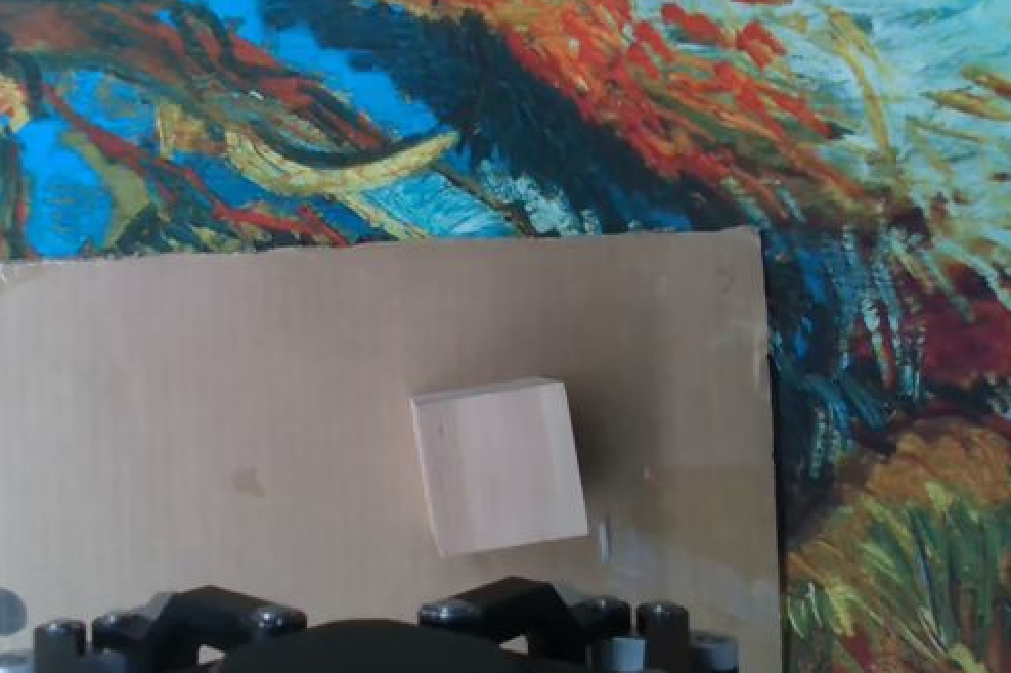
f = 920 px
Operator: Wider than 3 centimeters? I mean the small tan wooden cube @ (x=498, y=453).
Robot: yes
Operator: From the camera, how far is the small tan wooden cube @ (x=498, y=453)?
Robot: Approximately 36.0 centimeters.
